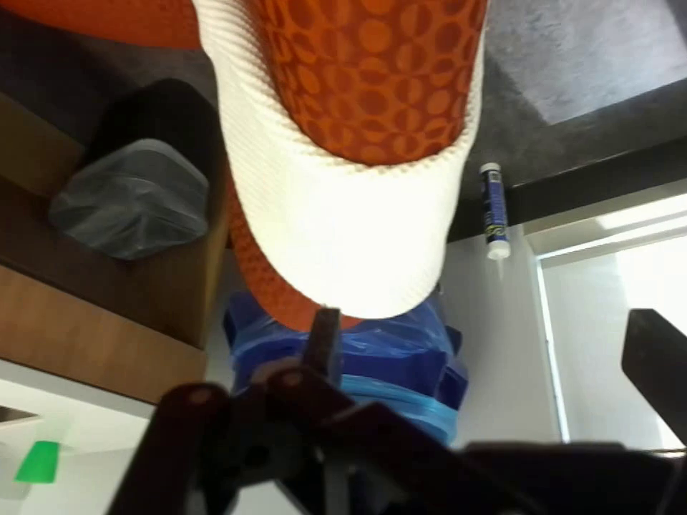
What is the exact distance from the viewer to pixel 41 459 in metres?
1.37

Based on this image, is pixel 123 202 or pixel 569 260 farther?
pixel 569 260

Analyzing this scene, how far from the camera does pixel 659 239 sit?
160.6 centimetres

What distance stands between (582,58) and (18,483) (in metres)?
1.85

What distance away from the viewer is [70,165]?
5.086 ft

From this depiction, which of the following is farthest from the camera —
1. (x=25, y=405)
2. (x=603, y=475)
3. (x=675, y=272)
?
(x=675, y=272)

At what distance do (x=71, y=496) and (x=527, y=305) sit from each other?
1399mm

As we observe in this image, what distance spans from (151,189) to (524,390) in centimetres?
119.7

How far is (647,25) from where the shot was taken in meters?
1.26

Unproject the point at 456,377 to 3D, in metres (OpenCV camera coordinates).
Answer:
(0.292, 0.308, 1.329)

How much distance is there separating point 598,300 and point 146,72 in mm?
1560

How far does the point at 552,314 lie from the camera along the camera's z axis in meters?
1.72

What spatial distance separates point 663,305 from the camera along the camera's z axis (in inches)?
60.71

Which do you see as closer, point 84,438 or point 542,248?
point 84,438

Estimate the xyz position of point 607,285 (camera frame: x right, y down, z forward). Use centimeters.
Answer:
(85.7, 9.0, 165.2)

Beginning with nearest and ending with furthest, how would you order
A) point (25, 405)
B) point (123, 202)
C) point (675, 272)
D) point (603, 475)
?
point (603, 475)
point (25, 405)
point (123, 202)
point (675, 272)

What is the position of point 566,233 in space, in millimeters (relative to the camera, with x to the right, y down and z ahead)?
(738, -79, 1692)

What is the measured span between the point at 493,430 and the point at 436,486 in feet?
5.46

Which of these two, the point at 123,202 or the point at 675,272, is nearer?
the point at 123,202

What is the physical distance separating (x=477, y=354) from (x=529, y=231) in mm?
450

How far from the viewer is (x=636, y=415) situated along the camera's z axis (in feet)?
4.94

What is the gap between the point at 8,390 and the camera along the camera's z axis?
0.98 meters

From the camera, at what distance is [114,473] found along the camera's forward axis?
4.663 feet
